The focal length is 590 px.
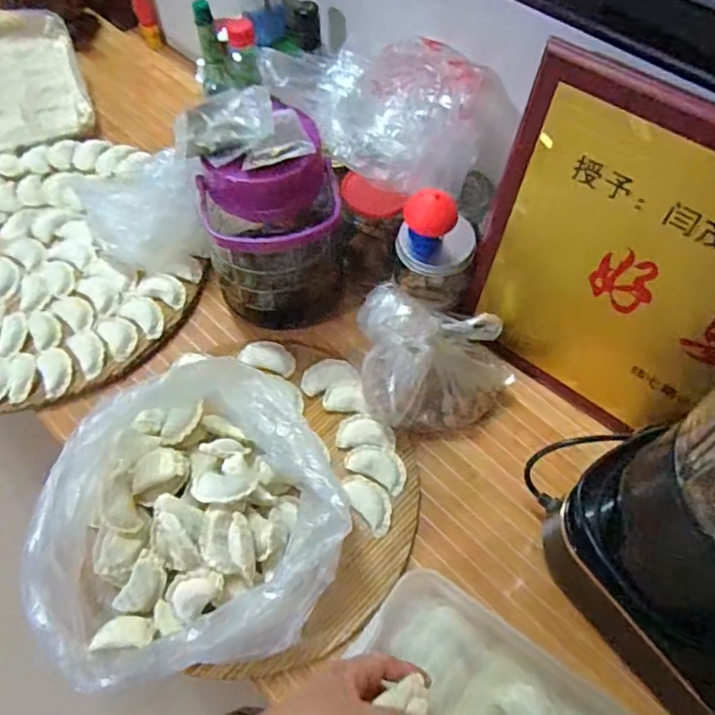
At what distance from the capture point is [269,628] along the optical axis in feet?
1.675

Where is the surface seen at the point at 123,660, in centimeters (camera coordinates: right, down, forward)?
(-20.3, 26.3, 51.5)

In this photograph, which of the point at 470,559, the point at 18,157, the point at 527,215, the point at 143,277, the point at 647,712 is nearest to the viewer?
the point at 647,712

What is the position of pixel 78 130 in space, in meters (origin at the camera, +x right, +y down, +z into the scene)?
(-0.441, -0.358, 0.936)

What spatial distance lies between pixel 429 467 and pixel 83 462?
347mm

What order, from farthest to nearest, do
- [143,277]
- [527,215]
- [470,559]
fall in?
[143,277]
[527,215]
[470,559]

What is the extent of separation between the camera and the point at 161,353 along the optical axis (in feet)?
2.420

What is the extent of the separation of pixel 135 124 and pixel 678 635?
1.013 metres

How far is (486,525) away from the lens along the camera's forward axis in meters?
0.619

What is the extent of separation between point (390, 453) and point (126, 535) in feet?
0.909

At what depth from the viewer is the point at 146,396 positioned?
0.571m

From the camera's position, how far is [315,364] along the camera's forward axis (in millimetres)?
700

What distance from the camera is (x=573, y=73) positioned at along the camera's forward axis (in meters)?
0.478

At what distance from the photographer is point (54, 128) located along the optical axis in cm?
92.7

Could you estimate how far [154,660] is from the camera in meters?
0.482

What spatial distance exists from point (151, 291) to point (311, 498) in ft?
1.194

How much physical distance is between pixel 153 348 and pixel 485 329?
1.321 ft

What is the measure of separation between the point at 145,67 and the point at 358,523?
902 millimetres

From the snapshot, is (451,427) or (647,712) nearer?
(647,712)

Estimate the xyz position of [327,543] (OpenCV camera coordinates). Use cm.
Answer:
(-2.6, 16.3, 52.0)

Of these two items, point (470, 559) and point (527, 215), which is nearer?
point (470, 559)

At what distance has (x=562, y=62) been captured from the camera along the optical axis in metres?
0.479
